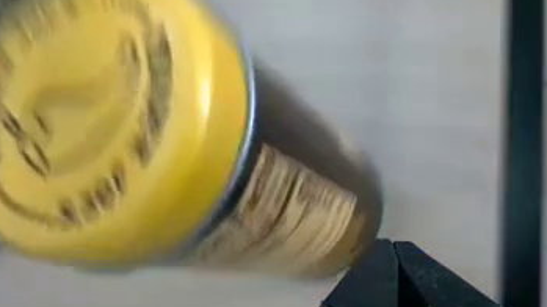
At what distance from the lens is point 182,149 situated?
13.9cm

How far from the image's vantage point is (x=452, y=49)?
0.32m

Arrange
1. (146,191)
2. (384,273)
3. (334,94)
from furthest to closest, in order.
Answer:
(334,94)
(146,191)
(384,273)

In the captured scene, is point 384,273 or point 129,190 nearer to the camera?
point 384,273

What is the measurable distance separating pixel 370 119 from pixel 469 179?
3.03 inches

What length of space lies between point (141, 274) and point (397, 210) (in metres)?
0.19

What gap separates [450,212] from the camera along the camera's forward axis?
0.975ft

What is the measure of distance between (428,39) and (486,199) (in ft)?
0.38

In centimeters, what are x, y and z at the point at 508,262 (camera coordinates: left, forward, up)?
(-13.6, 27.5, -6.3)

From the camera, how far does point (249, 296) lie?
341 mm

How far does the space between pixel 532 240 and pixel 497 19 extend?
0.14 m

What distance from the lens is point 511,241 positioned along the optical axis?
27.7cm

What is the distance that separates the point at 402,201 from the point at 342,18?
0.14m

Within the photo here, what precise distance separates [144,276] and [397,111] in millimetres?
216

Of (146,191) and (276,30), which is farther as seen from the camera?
(276,30)

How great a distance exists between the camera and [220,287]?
352mm

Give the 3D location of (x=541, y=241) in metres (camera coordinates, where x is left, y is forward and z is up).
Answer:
(-0.153, 0.270, -0.051)

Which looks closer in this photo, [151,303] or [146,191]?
[146,191]

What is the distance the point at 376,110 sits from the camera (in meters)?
0.34

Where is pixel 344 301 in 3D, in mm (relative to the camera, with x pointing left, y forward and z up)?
(-11, 74, -22)

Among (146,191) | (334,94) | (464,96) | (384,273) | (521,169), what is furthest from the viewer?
(334,94)

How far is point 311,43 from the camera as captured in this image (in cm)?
37.2

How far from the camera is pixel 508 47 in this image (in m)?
0.31
